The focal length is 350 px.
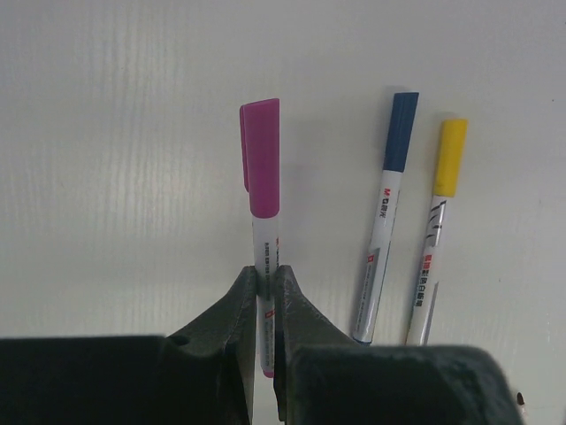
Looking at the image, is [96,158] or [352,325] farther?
[352,325]

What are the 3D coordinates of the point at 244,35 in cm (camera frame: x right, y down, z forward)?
(-2.1, -8.8, 16.7)

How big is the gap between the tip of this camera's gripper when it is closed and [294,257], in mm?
38

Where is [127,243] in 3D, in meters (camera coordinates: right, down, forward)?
(-0.081, 0.014, 0.174)

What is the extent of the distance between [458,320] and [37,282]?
0.754 feet

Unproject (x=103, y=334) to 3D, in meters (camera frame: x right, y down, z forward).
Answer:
(-0.096, 0.062, 0.178)

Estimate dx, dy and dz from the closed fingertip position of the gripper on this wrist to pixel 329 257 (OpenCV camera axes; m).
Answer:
(0.031, -0.002, 0.038)

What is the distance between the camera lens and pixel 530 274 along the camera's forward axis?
201mm

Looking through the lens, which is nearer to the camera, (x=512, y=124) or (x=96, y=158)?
(x=96, y=158)

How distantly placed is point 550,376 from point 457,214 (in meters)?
0.123

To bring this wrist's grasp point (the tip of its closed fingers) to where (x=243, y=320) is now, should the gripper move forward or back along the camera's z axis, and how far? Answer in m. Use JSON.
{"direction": "back", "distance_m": 0.060}

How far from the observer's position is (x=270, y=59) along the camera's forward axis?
6.69 inches

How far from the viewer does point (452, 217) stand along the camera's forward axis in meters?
0.191

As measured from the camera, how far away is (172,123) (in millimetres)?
169

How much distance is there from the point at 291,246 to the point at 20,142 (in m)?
0.141

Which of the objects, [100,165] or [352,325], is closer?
[100,165]

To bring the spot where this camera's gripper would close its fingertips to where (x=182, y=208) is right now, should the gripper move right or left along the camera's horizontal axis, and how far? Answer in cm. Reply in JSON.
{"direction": "left", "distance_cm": 4.5}

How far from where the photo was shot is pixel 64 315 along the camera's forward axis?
0.175 m

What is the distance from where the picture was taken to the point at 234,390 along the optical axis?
0.197 feet

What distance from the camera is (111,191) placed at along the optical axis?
0.170 meters

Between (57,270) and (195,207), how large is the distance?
7.7 cm

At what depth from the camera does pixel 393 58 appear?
0.176 meters

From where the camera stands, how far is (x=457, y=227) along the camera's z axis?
7.56 inches

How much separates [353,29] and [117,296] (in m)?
0.182

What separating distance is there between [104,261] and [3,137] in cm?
7.4
